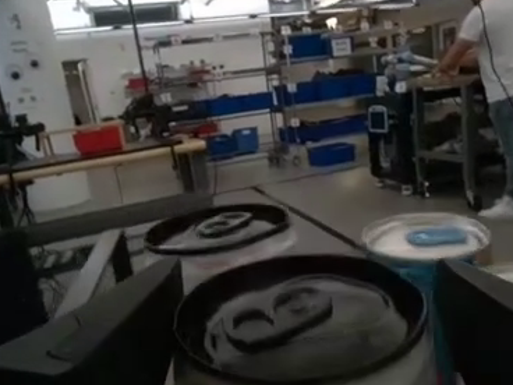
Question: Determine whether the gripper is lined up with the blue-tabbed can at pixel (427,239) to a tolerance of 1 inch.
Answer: no

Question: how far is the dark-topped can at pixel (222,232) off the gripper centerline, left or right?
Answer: About 1.2 inches left, I think.

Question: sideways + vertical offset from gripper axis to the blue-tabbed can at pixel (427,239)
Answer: Go 2.1 inches right and 1.0 inches down.

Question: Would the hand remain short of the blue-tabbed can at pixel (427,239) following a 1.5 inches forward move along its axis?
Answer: yes

